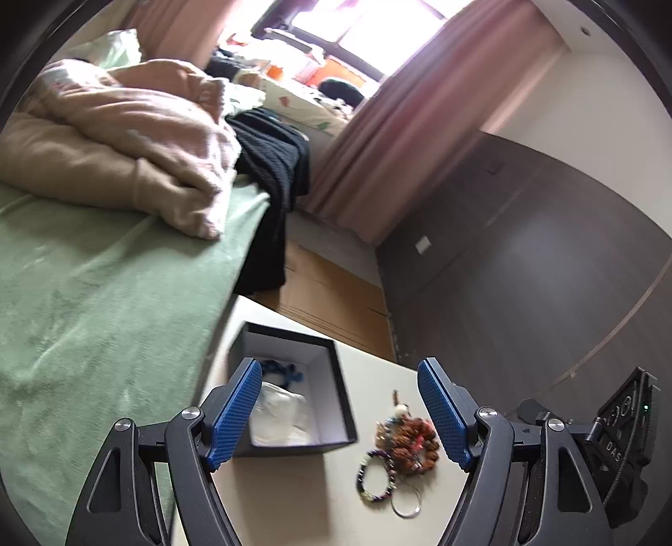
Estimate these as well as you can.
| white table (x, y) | (293, 495) |
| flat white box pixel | not in frame |
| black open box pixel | (293, 403) |
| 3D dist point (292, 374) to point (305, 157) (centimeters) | 98.3 |
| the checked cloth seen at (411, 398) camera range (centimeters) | checked cloth not found |
